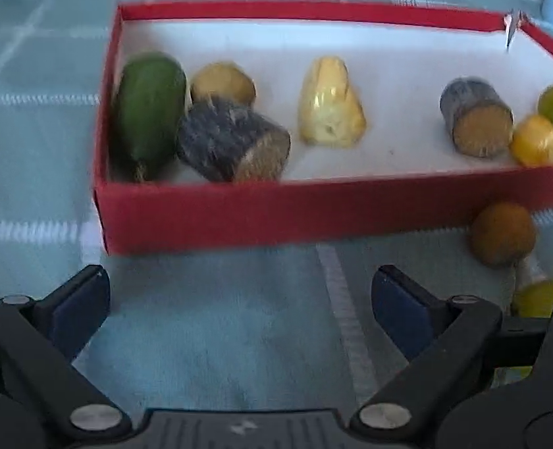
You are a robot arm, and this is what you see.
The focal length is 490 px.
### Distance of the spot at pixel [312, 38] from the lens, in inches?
Depth: 13 in.

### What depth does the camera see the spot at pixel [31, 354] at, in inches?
It's roughly 3 in from the lens.

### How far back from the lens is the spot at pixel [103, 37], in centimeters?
I'd estimate 32 cm.

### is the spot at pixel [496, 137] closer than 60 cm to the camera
Yep

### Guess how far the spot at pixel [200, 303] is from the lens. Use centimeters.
About 17 cm from the camera.

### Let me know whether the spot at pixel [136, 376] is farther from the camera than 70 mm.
Yep

